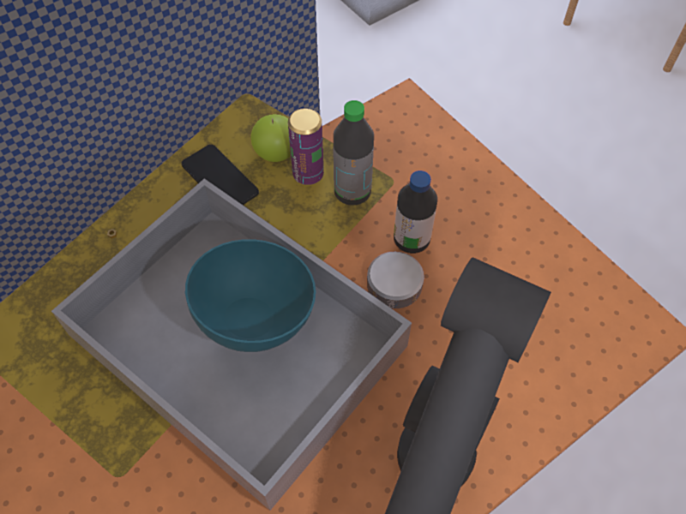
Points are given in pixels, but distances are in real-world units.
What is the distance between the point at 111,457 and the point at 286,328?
0.956 ft

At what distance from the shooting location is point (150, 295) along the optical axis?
109.8cm

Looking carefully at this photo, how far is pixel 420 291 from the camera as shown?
3.566 ft

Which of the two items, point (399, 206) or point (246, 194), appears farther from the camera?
point (246, 194)

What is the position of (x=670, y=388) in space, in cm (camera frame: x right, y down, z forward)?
(83.2, 33.5, 183.5)

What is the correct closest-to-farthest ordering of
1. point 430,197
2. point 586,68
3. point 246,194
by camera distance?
1. point 430,197
2. point 246,194
3. point 586,68

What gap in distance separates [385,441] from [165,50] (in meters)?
0.846

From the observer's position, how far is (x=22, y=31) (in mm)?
1160

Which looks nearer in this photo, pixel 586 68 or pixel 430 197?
pixel 430 197

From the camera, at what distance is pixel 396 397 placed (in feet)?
3.327

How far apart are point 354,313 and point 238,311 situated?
0.172 metres

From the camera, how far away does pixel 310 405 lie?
1.004 meters

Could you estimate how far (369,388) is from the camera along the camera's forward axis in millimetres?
1005

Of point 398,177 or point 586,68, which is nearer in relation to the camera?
point 398,177

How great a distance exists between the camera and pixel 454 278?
1.117 meters

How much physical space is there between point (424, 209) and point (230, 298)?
1.017 feet

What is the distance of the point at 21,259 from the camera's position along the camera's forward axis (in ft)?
4.989

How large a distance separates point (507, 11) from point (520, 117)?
0.515 metres

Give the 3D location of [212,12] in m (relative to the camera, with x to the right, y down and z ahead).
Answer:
(-0.249, -0.465, 1.371)

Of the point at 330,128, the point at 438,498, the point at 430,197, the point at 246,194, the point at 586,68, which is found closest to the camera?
the point at 438,498

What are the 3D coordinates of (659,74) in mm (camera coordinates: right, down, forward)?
(1068, -617, 2432)

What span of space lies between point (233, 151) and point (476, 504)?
69.8cm

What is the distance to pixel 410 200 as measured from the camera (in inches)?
41.14
